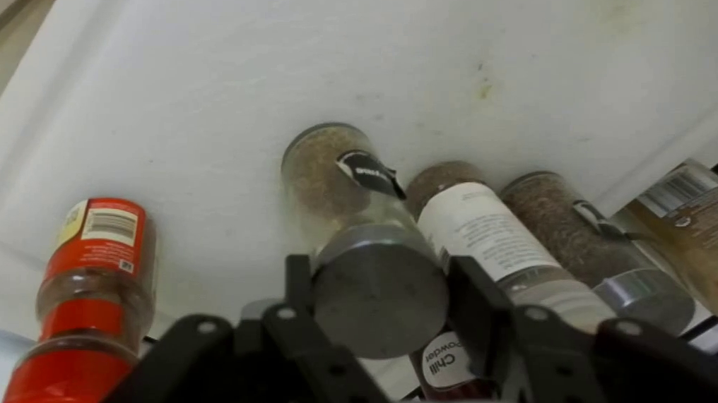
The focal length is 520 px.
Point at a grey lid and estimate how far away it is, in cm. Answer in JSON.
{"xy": [642, 293], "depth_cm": 19.5}
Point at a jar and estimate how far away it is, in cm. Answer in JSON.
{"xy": [381, 293], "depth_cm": 15.8}
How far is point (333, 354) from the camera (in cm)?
10.1
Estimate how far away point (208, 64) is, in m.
0.20
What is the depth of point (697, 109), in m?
0.26
